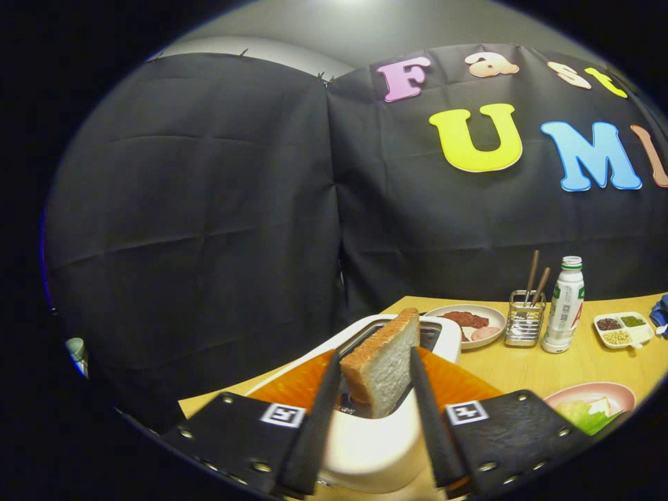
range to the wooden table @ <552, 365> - 195 millimeters
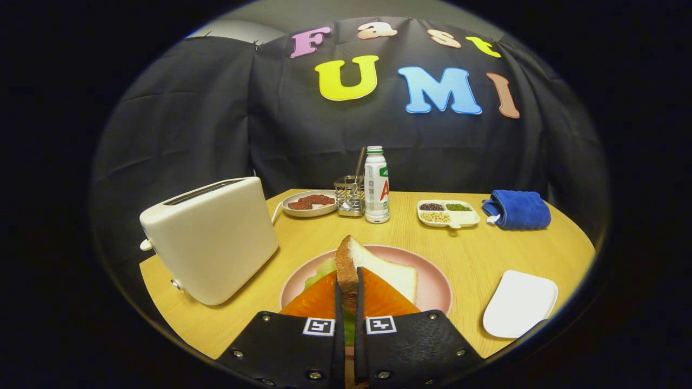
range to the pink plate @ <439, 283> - 186 millimeters
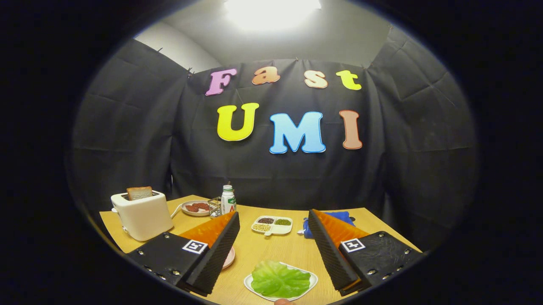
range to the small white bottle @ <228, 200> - 504 millimeters
